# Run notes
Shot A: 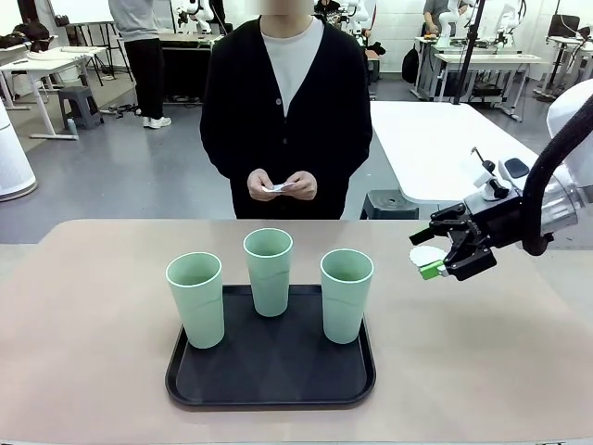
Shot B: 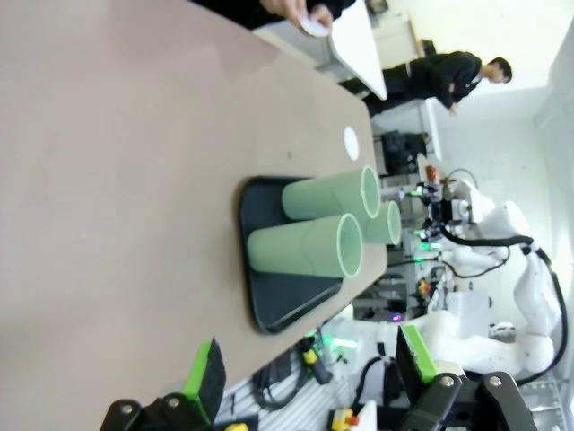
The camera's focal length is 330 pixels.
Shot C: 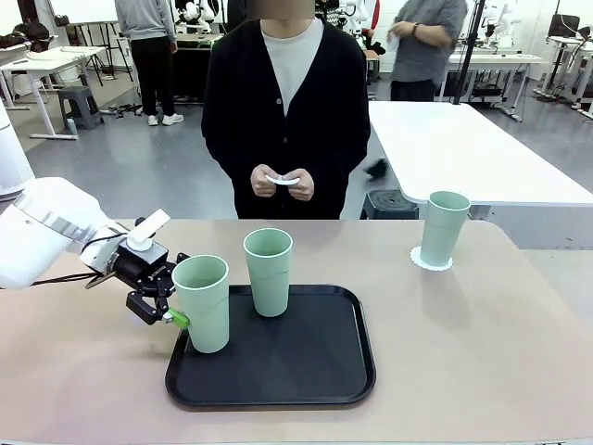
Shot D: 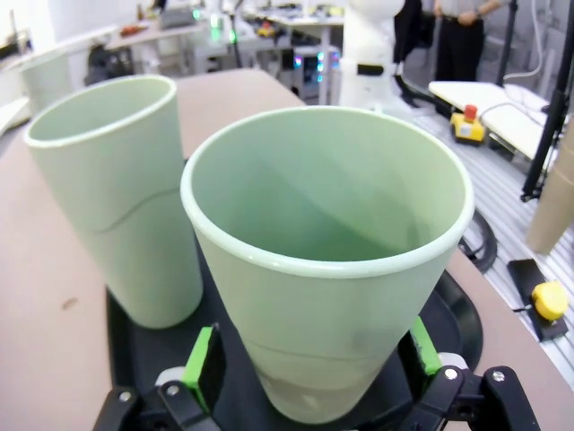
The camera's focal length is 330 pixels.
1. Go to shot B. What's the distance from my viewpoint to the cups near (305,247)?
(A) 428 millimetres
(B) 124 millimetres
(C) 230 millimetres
(A) 428 millimetres
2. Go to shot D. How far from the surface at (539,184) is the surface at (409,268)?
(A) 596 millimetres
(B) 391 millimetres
(A) 596 millimetres
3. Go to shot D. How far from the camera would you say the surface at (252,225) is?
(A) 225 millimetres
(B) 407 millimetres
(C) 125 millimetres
(C) 125 millimetres
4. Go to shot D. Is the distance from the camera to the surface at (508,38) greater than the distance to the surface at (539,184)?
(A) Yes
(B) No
(A) Yes
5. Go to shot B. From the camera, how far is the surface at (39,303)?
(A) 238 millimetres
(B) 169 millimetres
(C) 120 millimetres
(A) 238 millimetres
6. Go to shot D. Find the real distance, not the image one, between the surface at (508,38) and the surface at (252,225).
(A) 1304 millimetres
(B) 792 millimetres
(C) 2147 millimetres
(A) 1304 millimetres
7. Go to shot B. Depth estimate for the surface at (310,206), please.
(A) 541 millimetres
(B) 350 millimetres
(A) 541 millimetres
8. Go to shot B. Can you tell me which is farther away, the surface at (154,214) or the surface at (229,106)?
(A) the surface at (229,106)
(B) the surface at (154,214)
(A) the surface at (229,106)
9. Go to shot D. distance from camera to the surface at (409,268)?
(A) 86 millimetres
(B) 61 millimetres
(B) 61 millimetres
